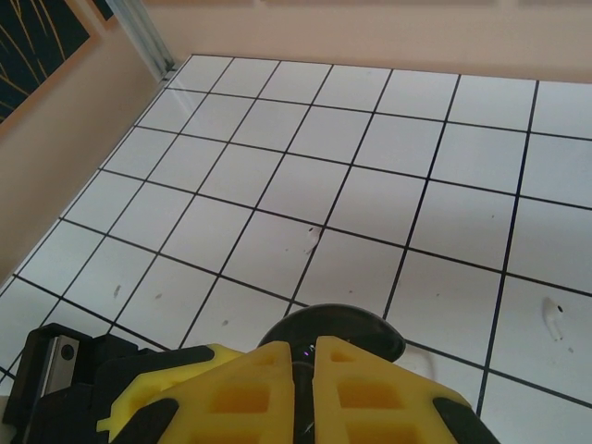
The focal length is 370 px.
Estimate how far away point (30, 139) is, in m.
0.569
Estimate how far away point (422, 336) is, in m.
0.358
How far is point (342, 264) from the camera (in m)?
0.417
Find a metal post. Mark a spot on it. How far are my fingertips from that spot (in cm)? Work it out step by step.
Where the fingertips would meet: at (303, 360), depth ≈ 9.3 cm
Metal post: at (148, 38), depth ≈ 70.6 cm
Ahead = object depth - fingertip depth = 70.6 - 9.3 = 61.3 cm
Right of the fingertips ≈ -28.9 cm
Down from the fingertips ≈ -40.0 cm
Total distance = √(ahead² + right² + down²) = √(61.3² + (-28.9)² + (-40.0)²) = 78.7 cm
